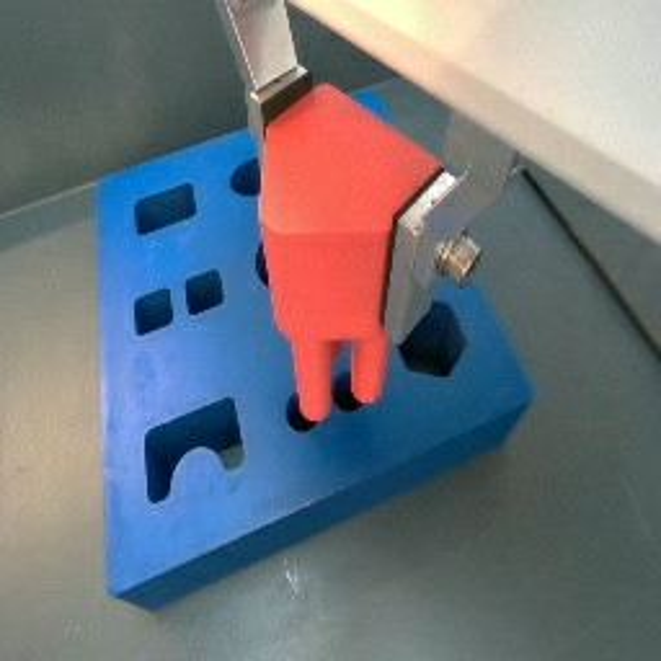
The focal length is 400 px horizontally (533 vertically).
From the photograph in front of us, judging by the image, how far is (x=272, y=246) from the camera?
0.115m

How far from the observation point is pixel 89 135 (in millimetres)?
360

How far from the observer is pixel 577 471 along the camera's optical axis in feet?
0.818

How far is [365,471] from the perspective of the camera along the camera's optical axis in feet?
0.672

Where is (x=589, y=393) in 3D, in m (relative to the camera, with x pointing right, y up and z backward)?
(0.181, -0.032, -0.270)

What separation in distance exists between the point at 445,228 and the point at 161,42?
0.337 metres

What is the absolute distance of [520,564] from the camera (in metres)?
0.229

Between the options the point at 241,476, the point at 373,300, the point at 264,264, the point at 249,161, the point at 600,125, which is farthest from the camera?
the point at 249,161

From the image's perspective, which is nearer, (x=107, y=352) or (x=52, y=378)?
(x=107, y=352)

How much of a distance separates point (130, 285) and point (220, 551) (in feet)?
0.468

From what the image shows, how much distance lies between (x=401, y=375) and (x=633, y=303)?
0.194 m

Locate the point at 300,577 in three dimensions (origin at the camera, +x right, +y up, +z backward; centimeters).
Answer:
(-1.3, -10.7, -23.1)

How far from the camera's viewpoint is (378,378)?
17.4 centimetres

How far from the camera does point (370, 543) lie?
237 mm

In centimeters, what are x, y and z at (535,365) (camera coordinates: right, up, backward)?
(14.9, -1.8, -28.1)

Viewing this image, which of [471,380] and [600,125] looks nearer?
[600,125]

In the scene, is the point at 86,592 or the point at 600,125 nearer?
the point at 600,125

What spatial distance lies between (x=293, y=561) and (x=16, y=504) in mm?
181

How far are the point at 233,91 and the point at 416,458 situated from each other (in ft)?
1.022

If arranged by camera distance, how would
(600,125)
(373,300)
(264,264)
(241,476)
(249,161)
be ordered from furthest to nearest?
(249,161)
(264,264)
(241,476)
(373,300)
(600,125)

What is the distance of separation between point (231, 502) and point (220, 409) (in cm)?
4.4

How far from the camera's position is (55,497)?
0.256 metres

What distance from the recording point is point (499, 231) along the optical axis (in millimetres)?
332
